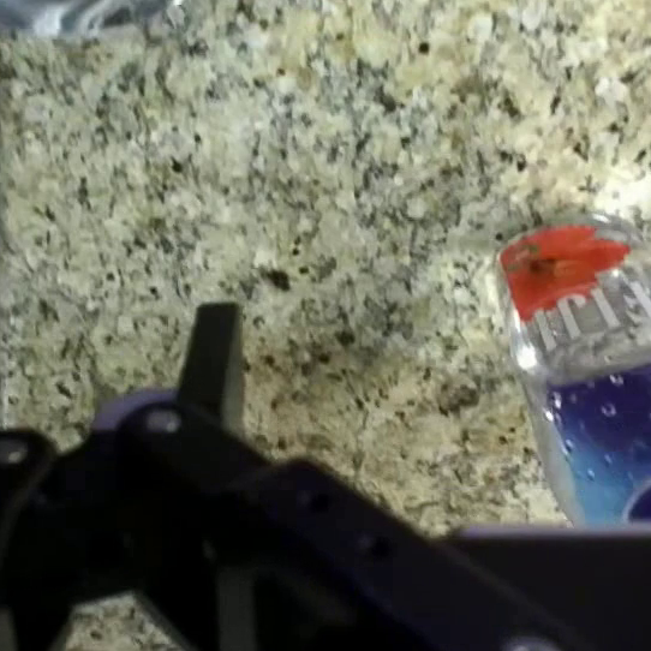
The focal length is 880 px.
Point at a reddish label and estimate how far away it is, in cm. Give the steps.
Pixel: (559, 257)
Edges: (508, 287), (611, 241)
Size in the image = sqrt((611 - 508)^2 + (287 - 241)^2) = 113 px
Actual size ≈ 4.3 cm
Distance from the camera = focal length * actual size / size in the image = 880 * 4.3 / 113 = 33.5 cm
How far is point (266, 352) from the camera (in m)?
0.411
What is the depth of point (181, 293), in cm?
40.2
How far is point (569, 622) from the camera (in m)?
0.083
